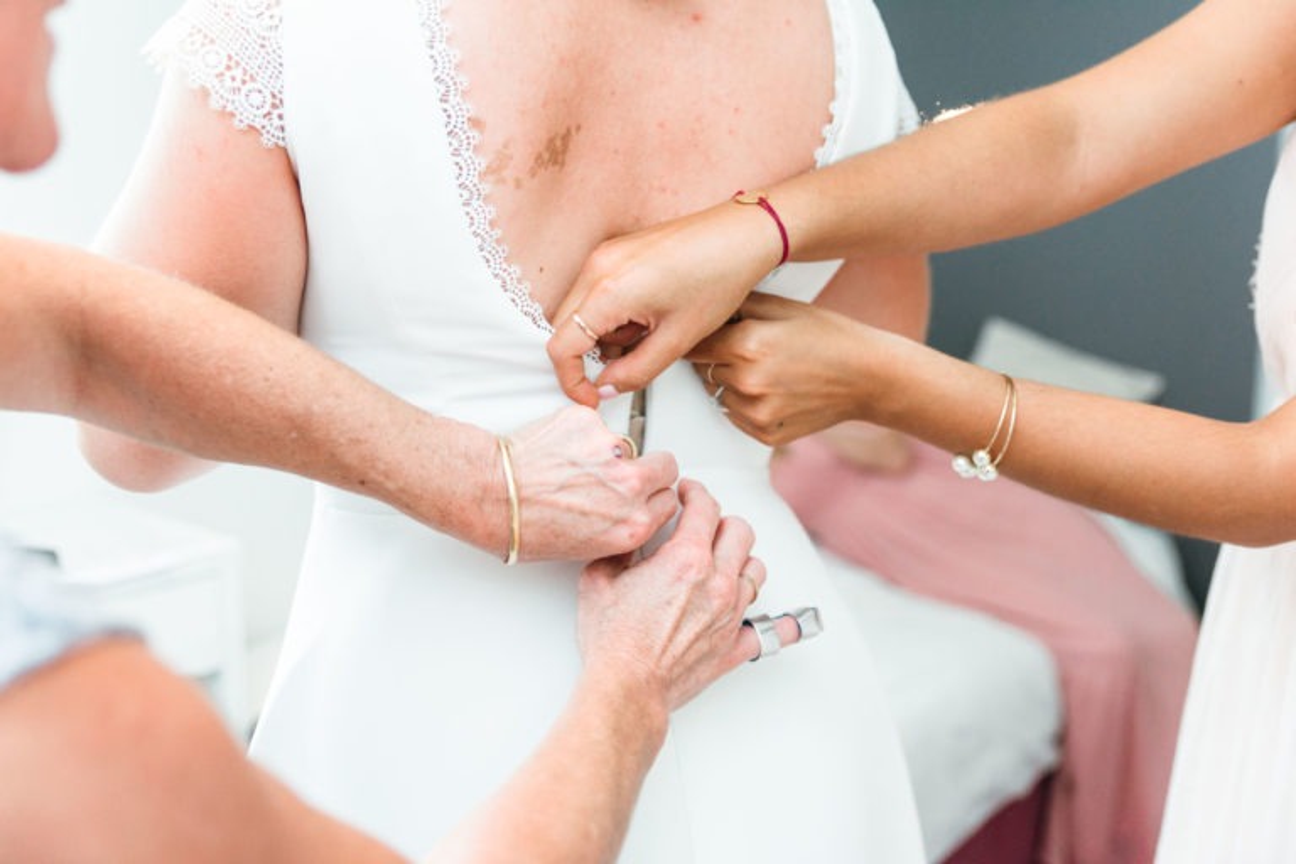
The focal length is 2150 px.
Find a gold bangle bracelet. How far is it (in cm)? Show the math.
Position in the image: (512, 502)
Edges: (505, 437), (515, 562)
Span in pixels = sqrt((515 - 505)^2 + (562 - 437)^2) = 125 px
Physical span ≈ 6.6 cm
Distance = focal length * physical span / span in pixels = 2150 * 6.6 / 125 = 113.5 cm
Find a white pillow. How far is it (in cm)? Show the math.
Position in the image: (1060, 363)
Edges: (977, 340), (1163, 392)
Span in pixels = sqrt((1163 - 977)^2 + (392 - 340)^2) = 193 px
Physical span ≈ 30.1 cm
Distance = focal length * physical span / span in pixels = 2150 * 30.1 / 193 = 335.3 cm
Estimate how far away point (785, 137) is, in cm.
122.8
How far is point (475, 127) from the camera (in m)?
1.104
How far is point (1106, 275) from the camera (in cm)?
337.9
